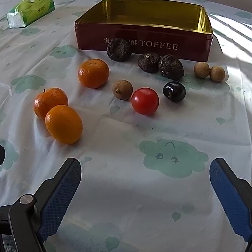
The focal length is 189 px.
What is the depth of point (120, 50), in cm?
27.5
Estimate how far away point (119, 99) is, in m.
0.232
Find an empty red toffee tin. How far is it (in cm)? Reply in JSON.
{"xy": [143, 43], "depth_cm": 29.0}
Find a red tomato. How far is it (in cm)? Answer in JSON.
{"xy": [145, 101], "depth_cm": 20.0}
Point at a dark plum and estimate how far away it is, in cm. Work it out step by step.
Pixel: (174, 91)
Edge pixels: (165, 84), (184, 98)
Size in the image = sqrt((184 - 165)^2 + (98 - 84)^2) = 24 px
Physical size: about 2.7 cm
Distance from the camera = focal length * physical size / size in the image = 189 * 2.7 / 24 = 21.3 cm
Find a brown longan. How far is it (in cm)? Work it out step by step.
Pixel: (122, 89)
Edge pixels: (112, 89), (132, 89)
Size in the image = 132 - 112 = 20 px
Physical size: about 2.4 cm
Distance from the camera = focal length * physical size / size in the image = 189 * 2.4 / 20 = 22.7 cm
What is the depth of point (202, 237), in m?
0.127
